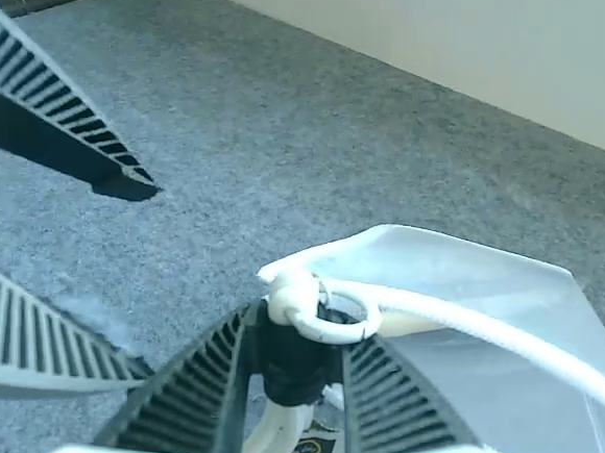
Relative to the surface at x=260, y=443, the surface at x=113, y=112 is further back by 12.2 inches.
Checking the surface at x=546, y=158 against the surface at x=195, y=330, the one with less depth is the surface at x=195, y=330.
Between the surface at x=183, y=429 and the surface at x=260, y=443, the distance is 2.1 inches.
